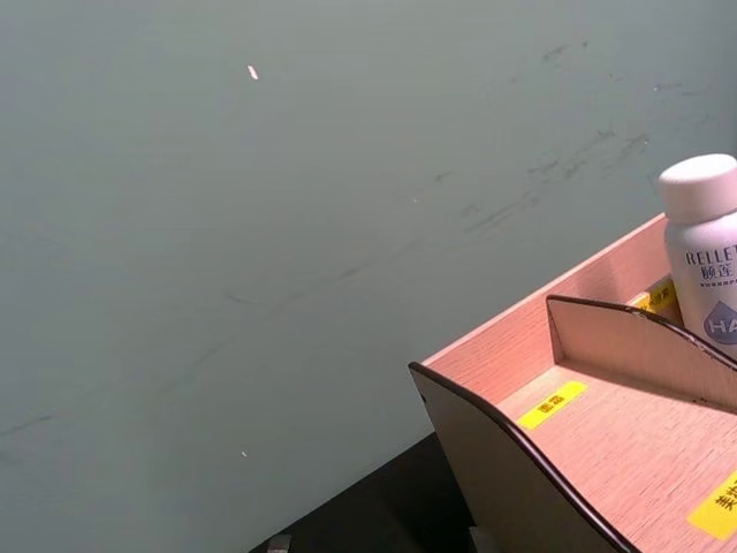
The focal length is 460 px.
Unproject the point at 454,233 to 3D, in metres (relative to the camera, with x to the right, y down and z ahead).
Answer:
(0.076, -0.033, 0.415)

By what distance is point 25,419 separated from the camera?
347mm

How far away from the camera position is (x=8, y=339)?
0.331 m

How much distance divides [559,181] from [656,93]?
137 mm

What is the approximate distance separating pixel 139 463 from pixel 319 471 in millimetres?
157

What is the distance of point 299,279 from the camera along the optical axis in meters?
0.384

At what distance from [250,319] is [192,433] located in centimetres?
11.2

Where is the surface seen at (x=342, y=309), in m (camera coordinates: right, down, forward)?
(-0.025, 0.035, 0.401)

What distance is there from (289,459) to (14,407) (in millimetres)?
222

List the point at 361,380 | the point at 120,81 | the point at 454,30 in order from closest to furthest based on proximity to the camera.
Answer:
the point at 120,81 → the point at 454,30 → the point at 361,380

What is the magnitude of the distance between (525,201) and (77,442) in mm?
439

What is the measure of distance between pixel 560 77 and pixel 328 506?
1.449 feet

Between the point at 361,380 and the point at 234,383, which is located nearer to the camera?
the point at 234,383

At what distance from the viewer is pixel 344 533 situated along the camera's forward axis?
37.1 centimetres

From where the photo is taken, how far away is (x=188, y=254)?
354 millimetres

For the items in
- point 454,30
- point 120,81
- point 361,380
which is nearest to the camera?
point 120,81

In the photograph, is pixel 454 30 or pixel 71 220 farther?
pixel 454 30

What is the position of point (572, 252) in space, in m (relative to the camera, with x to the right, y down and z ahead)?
(0.205, -0.017, 0.457)

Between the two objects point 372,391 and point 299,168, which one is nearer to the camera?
point 299,168

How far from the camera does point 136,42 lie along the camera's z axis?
0.313 m

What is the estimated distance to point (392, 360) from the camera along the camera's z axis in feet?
1.394

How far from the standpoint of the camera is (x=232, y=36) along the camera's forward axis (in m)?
0.330

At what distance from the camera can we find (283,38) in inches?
13.37
